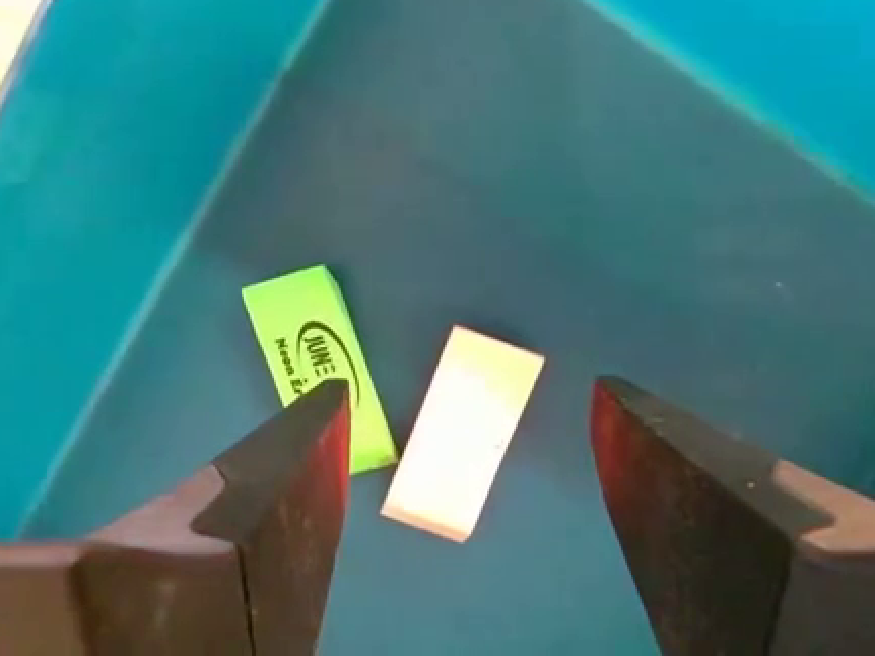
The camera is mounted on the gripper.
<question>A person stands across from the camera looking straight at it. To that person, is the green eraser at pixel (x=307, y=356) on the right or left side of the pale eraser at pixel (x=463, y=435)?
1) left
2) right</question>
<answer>2) right</answer>
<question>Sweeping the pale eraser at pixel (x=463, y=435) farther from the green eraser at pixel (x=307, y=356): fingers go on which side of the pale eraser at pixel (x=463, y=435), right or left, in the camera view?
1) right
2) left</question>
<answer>2) left</answer>
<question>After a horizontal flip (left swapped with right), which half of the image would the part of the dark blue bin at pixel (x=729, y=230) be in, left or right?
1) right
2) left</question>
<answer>2) left</answer>
